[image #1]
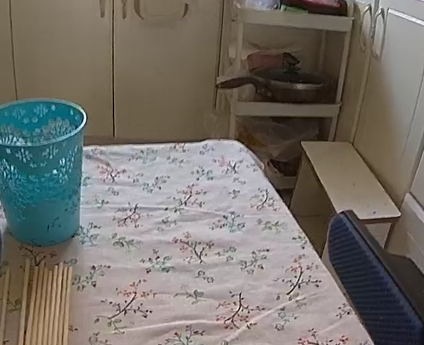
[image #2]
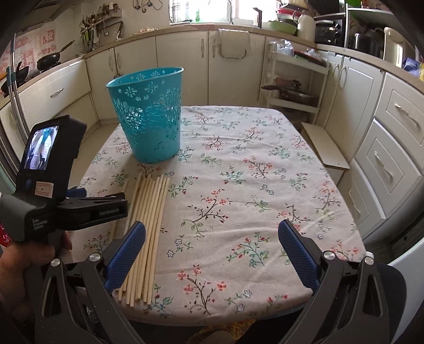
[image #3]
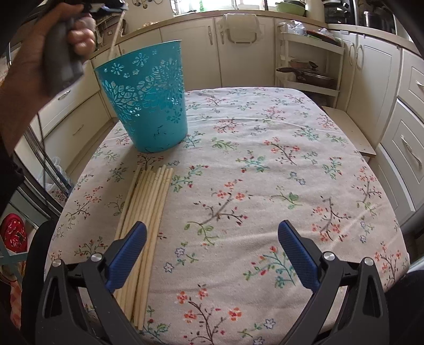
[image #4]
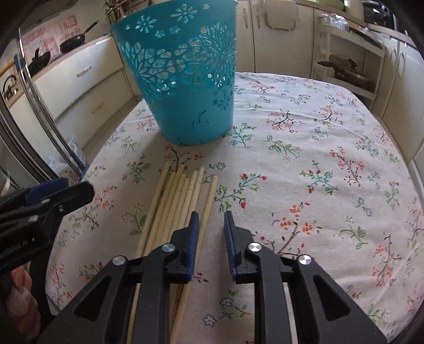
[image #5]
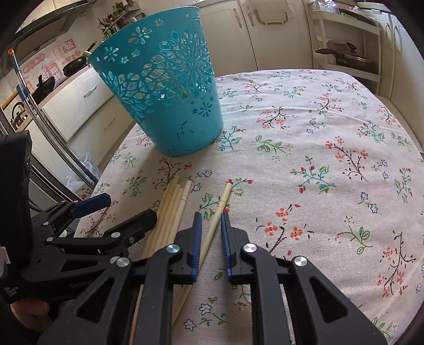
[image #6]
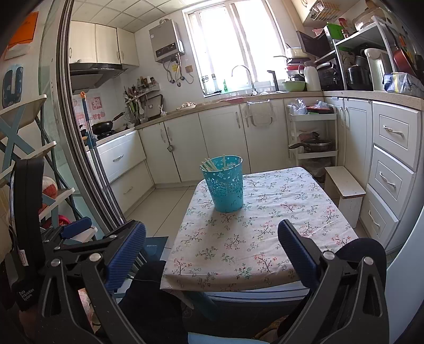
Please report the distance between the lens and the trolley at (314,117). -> ~0.89 meters
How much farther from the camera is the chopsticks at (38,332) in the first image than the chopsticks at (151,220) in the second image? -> 0.16 meters
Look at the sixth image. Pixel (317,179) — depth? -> ~1.08 meters
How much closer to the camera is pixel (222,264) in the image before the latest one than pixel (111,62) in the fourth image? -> 0.77 meters
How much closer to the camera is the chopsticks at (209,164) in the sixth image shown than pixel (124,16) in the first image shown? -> 0.69 meters
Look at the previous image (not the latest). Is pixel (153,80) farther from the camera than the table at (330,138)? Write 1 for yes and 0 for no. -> 0
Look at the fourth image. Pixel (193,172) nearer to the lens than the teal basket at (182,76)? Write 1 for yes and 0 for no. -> 0
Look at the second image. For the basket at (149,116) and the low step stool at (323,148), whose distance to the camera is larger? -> the low step stool
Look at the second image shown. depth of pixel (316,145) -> ~0.64 meters
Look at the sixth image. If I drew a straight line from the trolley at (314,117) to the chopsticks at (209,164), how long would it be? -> ~0.85 meters
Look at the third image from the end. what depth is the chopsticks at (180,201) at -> ~0.14 meters
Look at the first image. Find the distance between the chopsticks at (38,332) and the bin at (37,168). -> ~0.18 meters
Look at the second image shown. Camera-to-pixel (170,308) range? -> ~0.13 meters
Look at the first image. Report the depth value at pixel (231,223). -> ~0.56 meters
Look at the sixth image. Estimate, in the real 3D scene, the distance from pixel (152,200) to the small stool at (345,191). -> ~1.67 meters
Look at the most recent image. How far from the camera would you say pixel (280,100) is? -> ~1.12 meters
